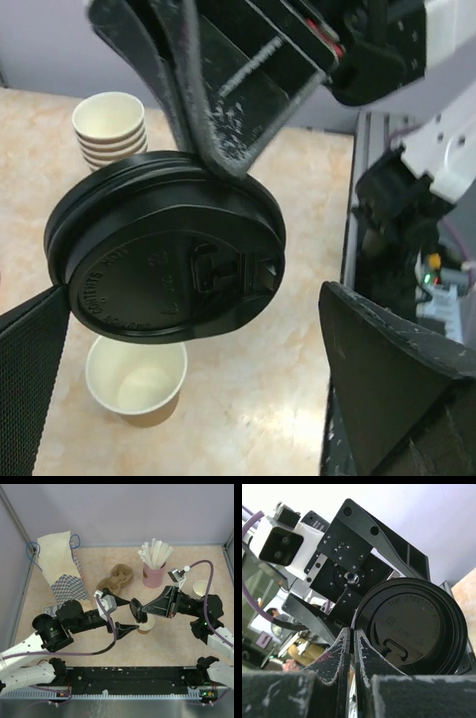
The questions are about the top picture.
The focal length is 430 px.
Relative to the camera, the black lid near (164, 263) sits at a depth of 135 millimetres.
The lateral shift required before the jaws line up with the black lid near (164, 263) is 10 millimetres left.
